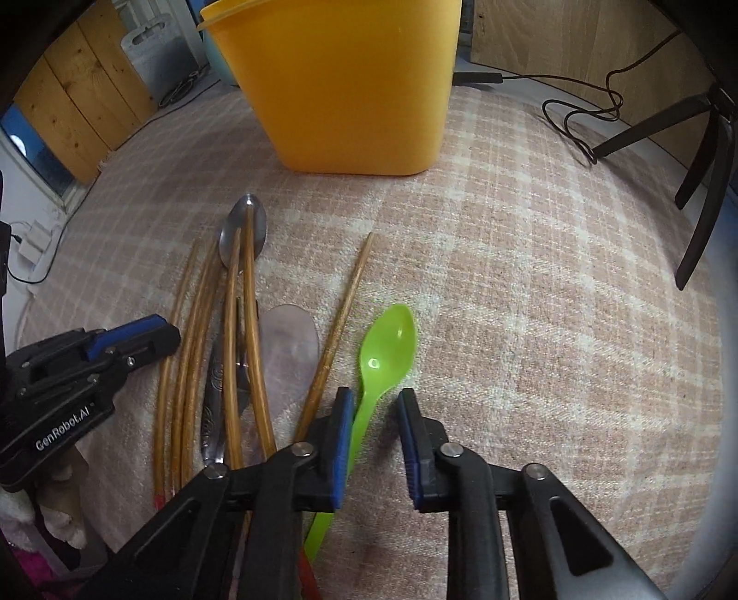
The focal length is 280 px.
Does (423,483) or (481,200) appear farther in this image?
(481,200)

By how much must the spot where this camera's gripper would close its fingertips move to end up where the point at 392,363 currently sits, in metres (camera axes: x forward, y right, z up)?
(0.000, 0.008, 0.017)

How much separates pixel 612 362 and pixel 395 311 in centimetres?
13.3

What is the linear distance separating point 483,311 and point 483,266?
2.7 cm

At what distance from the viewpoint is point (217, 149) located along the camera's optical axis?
0.22 metres

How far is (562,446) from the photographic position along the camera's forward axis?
0.11m

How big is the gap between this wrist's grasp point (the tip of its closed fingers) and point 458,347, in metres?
0.05

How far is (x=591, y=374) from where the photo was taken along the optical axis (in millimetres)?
119

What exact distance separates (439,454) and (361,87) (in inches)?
6.34

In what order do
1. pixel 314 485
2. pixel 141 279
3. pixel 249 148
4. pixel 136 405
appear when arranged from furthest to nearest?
1. pixel 249 148
2. pixel 141 279
3. pixel 136 405
4. pixel 314 485

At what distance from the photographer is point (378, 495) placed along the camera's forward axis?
0.11m

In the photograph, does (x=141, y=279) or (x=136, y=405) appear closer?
(x=136, y=405)

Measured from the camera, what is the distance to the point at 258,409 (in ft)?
0.40

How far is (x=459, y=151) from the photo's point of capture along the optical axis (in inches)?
7.06

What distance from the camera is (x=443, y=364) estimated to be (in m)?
0.13

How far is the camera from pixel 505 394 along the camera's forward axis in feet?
0.40

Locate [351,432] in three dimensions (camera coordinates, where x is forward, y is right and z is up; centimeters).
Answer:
(11.0, -0.8, -4.6)

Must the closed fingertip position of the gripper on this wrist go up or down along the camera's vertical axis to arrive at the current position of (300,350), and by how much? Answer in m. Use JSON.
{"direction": "up", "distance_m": 0.022}

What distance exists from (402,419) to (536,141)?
0.823 feet

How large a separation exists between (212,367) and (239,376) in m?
0.02

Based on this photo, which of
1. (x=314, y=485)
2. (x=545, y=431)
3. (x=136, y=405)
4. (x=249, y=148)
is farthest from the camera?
(x=249, y=148)

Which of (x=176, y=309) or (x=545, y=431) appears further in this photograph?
(x=176, y=309)

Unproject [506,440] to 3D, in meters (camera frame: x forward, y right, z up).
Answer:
(0.115, 0.064, -0.057)

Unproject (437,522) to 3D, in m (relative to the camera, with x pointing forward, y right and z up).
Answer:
(0.105, 0.031, -0.094)

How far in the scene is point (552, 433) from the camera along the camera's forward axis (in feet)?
0.37

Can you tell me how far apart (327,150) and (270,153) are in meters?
0.08

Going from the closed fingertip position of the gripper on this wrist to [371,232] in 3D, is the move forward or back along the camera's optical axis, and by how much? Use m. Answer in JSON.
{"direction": "forward", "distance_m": 0.027}
